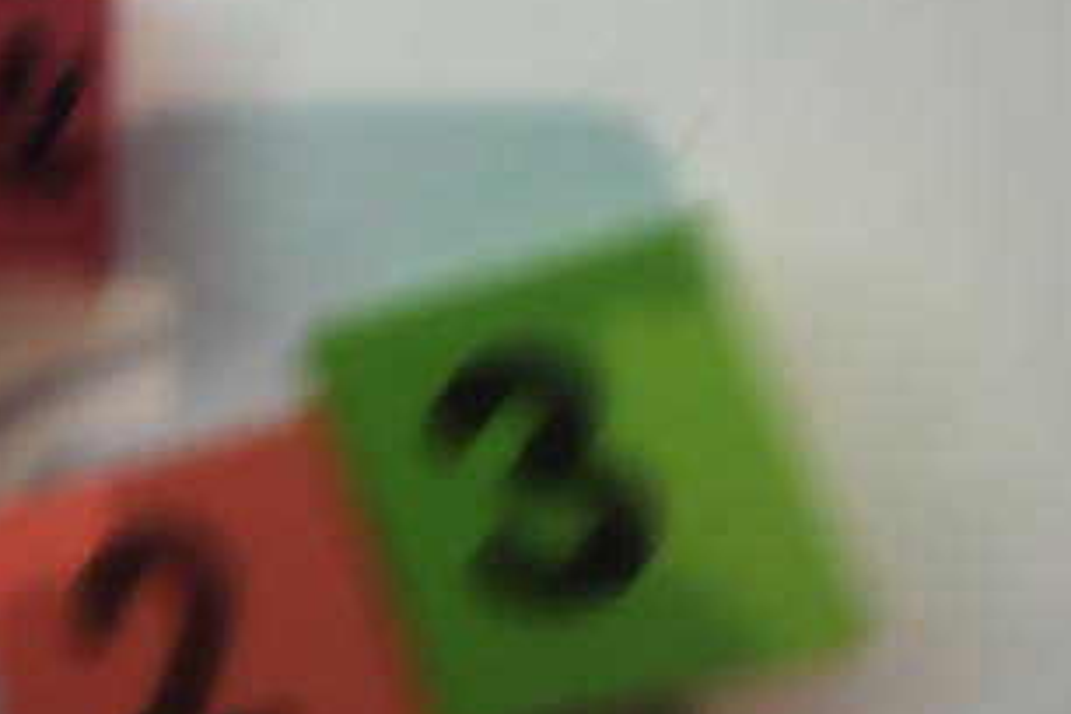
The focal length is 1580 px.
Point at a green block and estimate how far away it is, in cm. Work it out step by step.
Location: (600, 526)
Opposite edges: (507, 277), (661, 694)
Size in pixels = sqrt((661 - 507)^2 + (694 - 277)^2) = 445 px
Real size ≈ 4.6 cm
Distance = focal length * real size / size in pixels = 1580 * 4.6 / 445 = 16.3 cm
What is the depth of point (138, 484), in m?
0.182
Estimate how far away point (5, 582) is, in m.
0.184
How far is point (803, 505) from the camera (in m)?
0.165
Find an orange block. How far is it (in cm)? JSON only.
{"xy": [204, 582], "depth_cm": 17.8}
